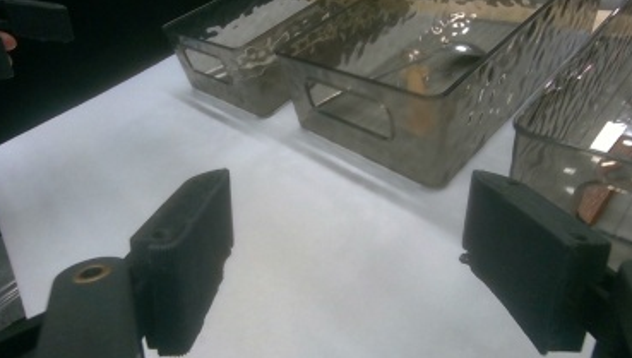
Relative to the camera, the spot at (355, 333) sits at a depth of 7.9 inches.
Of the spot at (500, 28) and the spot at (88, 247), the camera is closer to the spot at (88, 247).
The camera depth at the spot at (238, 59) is 12.7 inches.
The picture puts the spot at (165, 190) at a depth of 12.7 inches.
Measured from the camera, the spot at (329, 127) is 11.9 inches away.
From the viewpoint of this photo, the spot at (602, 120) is 10.4 inches away.
